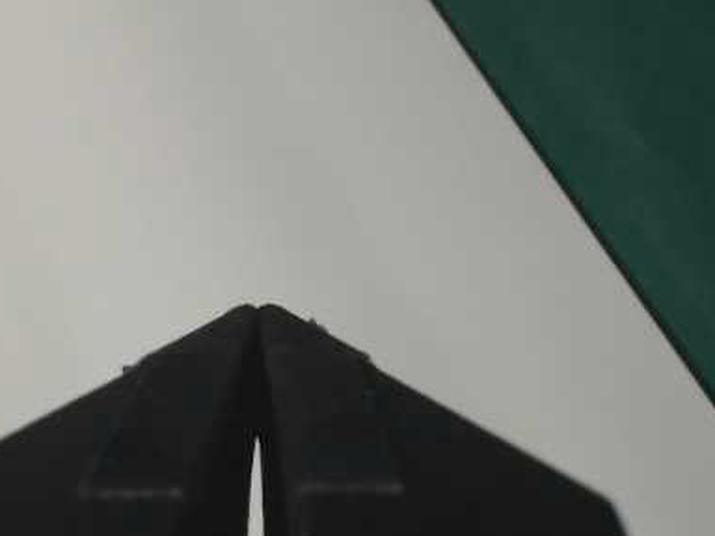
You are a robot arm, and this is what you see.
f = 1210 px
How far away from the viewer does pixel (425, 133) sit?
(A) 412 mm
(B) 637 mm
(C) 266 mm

A

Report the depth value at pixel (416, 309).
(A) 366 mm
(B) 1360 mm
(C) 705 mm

A

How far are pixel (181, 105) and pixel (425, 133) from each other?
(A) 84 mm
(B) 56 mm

A

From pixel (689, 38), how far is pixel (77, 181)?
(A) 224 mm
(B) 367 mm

A

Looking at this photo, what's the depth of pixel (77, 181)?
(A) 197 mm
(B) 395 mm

B

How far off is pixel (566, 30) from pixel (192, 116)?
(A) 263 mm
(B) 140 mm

B

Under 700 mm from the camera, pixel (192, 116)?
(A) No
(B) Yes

B

